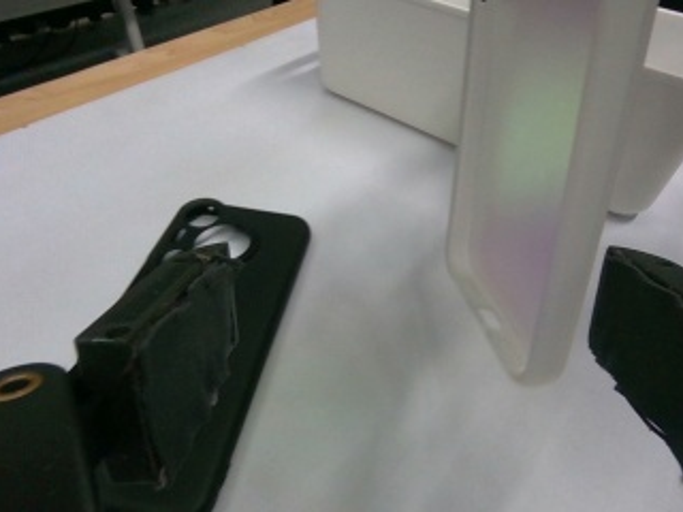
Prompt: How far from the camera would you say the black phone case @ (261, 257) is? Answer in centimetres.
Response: ~24.6 cm

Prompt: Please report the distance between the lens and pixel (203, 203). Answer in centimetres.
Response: ~27.0 cm

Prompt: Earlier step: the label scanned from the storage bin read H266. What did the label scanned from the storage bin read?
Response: The label read H266.

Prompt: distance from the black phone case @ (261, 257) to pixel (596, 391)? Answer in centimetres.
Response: ~17.5 cm

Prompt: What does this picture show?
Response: A black phone case lies on a white surface near an upright pale, translucent phone case and a white container, with dark gripper fingers at the left and right.

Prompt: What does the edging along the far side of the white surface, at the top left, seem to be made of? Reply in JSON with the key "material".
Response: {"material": "wood"}

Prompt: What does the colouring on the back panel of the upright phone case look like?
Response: It has a soft, iridescent blend of pale green and pinkish purple.

